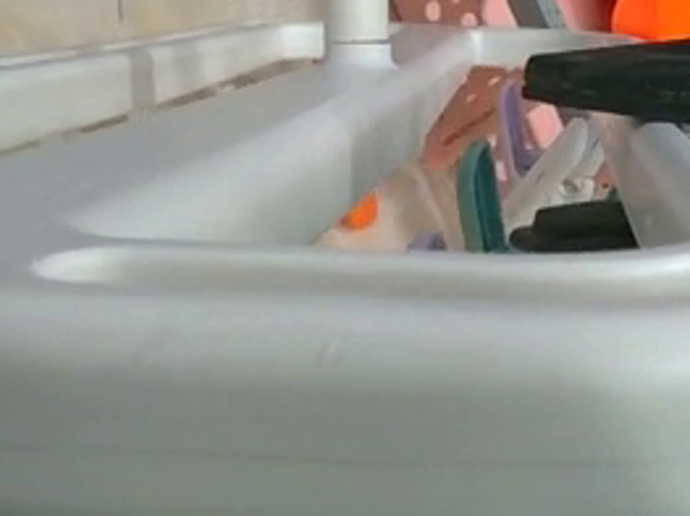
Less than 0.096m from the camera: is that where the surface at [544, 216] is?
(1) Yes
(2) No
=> (2) No
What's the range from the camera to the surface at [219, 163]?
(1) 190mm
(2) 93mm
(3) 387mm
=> (2) 93mm
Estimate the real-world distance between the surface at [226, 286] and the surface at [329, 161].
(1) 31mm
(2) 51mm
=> (2) 51mm
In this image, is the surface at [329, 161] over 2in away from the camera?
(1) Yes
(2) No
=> (1) Yes
